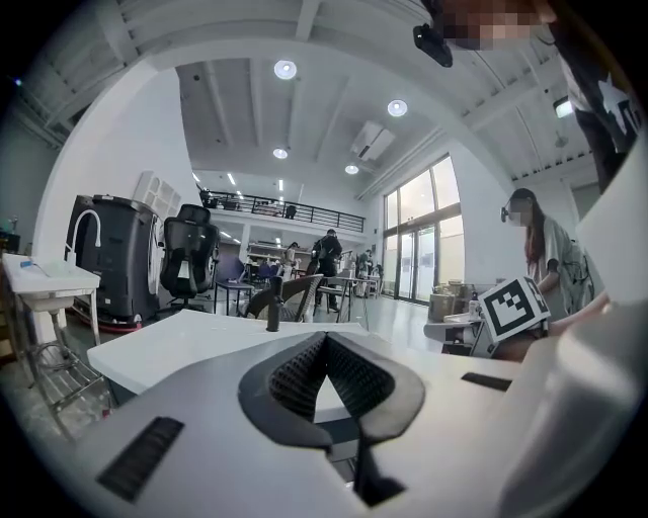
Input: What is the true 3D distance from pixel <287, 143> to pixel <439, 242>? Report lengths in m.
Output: About 6.83 m
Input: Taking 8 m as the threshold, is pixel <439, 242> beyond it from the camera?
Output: No
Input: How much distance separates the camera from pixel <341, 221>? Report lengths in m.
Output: About 7.00 m
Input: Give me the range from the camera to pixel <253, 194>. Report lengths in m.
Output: About 7.03 m
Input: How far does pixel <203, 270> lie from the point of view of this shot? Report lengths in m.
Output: About 1.24 m
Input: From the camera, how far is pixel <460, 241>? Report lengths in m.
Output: About 3.02 m
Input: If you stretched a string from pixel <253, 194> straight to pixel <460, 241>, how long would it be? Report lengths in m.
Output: About 8.45 m
